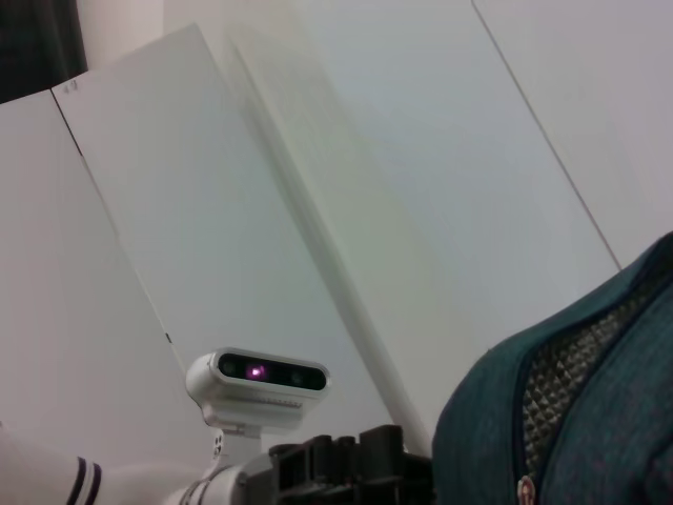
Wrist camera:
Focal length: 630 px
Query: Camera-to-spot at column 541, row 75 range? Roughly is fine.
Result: 2 ft
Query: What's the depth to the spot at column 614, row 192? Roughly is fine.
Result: 2 ft
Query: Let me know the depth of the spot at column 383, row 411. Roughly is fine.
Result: 5 ft
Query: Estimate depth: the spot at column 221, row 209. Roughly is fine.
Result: 5 ft
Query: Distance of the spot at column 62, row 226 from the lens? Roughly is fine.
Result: 5 ft
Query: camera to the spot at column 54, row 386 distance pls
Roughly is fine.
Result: 4 ft
